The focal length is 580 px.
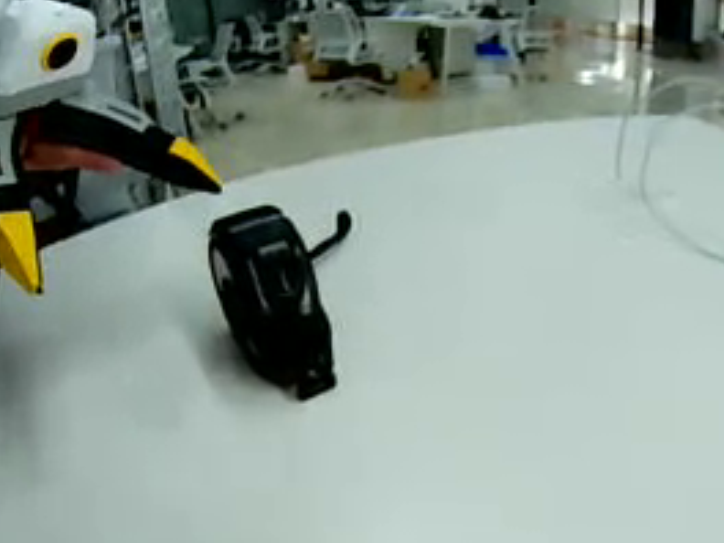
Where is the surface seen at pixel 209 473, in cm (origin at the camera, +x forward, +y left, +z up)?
(25.6, 7.3, -9.3)

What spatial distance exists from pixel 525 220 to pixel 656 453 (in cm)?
27.5

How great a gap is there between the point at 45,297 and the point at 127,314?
0.358 ft

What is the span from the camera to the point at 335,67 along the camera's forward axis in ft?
15.221

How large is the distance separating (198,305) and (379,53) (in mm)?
4367

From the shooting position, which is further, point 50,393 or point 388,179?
point 388,179

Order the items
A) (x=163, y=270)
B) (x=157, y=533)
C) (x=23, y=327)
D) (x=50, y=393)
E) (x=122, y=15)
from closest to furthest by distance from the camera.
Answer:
(x=157, y=533) → (x=50, y=393) → (x=23, y=327) → (x=163, y=270) → (x=122, y=15)

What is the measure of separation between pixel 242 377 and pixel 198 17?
227.83 inches

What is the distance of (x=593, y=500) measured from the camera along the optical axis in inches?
8.83

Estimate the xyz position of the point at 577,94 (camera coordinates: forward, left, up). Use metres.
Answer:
(3.965, -1.546, 1.365)

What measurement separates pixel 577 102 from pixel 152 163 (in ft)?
12.815

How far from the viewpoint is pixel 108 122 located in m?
0.343

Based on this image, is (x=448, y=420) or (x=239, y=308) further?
(x=239, y=308)

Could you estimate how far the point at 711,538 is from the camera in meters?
0.197

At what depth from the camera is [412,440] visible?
0.267 meters

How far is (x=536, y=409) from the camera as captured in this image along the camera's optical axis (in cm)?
28.0

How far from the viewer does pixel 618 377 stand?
0.298 metres

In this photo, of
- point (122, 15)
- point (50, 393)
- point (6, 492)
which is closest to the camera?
point (6, 492)

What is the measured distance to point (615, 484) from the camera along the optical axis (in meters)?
0.231

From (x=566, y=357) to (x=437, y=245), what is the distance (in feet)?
0.535

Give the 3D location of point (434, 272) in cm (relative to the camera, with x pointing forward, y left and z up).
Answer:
(41.3, -5.1, -0.1)

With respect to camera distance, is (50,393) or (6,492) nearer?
(6,492)

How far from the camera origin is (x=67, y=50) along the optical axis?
304 mm
